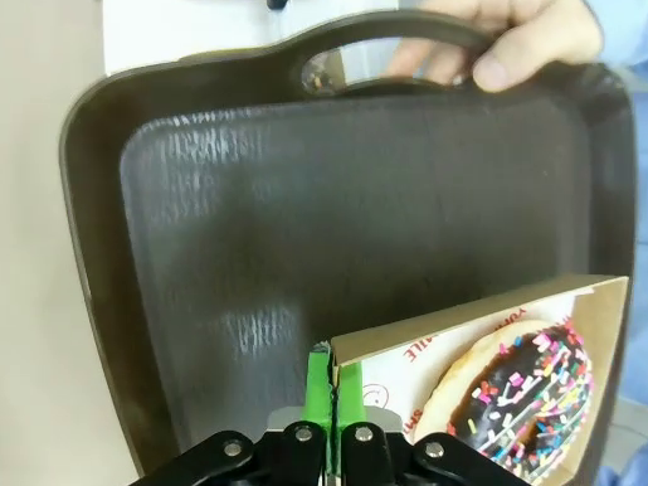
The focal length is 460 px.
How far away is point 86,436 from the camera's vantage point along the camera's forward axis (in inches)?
16.12

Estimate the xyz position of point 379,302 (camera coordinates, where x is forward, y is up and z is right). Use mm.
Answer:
(206, -27, 25)

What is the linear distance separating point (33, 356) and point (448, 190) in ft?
1.37

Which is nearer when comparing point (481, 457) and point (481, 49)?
point (481, 457)

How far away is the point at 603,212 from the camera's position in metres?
0.25

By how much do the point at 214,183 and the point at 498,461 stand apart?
0.16 meters

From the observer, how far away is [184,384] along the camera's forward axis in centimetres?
19.1

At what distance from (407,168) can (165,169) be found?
4.18 inches

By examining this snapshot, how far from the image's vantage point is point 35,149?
1.182 ft

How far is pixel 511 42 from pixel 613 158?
0.11 metres

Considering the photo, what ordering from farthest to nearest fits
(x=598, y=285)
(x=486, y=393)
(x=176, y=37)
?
(x=176, y=37)
(x=598, y=285)
(x=486, y=393)

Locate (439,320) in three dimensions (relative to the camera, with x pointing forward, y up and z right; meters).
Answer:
(0.158, -0.027, 0.041)

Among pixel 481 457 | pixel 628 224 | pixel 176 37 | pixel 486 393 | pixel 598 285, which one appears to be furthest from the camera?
pixel 176 37

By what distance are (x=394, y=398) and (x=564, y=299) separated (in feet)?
0.29

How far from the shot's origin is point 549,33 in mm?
173

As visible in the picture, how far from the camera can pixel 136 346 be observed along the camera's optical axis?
17.7cm

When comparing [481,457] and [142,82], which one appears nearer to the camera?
[481,457]

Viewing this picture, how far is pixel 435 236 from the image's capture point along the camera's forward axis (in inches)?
8.34

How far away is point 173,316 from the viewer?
7.34 inches

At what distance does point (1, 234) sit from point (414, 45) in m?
0.40

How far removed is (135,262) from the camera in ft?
0.59

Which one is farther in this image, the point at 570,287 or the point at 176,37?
the point at 176,37

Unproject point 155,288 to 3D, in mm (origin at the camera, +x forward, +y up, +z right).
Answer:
(184, -19, -71)
